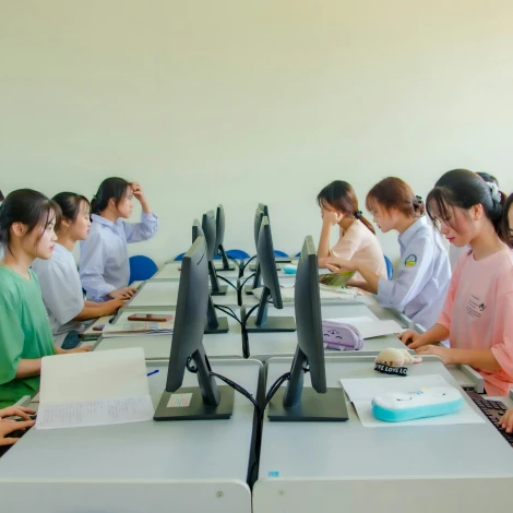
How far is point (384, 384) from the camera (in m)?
1.41
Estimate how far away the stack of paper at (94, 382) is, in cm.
140.9
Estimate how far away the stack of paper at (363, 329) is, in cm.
206.6
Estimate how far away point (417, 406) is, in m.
1.25
